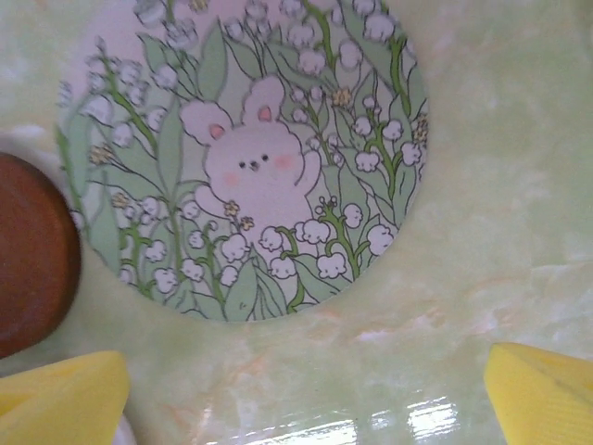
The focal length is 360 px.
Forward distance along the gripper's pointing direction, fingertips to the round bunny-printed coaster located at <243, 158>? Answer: 101 mm or so.
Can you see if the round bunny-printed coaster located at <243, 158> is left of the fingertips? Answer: Yep.
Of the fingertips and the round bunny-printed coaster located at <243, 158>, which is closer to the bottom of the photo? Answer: The fingertips are closer to the bottom edge than the round bunny-printed coaster located at <243, 158>.
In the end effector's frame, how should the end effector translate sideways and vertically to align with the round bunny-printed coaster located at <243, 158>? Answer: The gripper should go 29 mm to the left and 28 mm up.
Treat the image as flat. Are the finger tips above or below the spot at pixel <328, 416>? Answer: The finger tips appear above the spot at pixel <328, 416> in the image.
